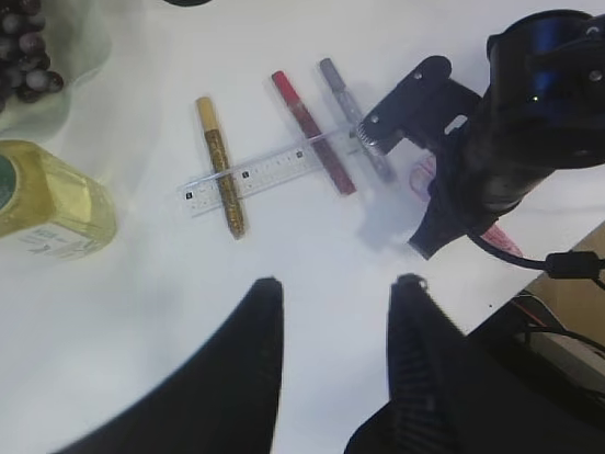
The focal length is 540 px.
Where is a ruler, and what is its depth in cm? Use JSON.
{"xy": [269, 171], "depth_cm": 47.4}
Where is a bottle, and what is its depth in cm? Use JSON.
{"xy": [40, 210], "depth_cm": 33.0}
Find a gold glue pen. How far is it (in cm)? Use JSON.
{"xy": [213, 136], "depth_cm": 47.2}
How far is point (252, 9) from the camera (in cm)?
51.3
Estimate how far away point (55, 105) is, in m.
0.47
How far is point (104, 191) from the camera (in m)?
0.46
